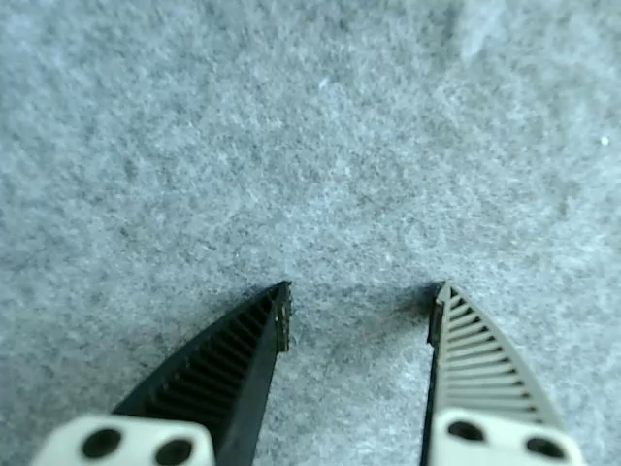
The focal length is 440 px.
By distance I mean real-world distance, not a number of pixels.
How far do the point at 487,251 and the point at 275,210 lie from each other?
70 mm

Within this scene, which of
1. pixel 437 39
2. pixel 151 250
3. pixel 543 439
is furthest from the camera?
pixel 151 250

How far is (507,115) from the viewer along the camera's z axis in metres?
0.128

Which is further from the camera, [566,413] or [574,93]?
[566,413]

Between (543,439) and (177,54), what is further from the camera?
(177,54)

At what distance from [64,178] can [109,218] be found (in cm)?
1.8

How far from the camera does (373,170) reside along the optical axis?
134 mm

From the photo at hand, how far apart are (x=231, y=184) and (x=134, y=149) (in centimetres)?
3.1

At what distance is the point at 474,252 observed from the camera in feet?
0.468

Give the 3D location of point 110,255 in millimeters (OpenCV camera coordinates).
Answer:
(-66, 8, 145)

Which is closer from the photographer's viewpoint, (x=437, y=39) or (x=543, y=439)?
(x=543, y=439)

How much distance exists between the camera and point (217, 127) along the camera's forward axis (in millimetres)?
131

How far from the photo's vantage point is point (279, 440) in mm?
163

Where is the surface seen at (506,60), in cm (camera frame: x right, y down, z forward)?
(5.5, -4.8, 12.3)

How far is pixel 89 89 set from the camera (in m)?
0.128

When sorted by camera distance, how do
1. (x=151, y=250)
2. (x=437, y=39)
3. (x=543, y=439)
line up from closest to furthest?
(x=543, y=439), (x=437, y=39), (x=151, y=250)

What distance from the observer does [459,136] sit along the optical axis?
130 mm

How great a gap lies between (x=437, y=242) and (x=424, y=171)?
24 mm

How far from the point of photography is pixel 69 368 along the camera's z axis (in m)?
0.158

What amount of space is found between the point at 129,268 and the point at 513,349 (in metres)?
0.117

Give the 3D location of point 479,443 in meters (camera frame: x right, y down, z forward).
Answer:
(0.028, 0.035, 0.073)

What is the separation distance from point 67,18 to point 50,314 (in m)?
0.095

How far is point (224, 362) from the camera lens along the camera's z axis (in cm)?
9.9
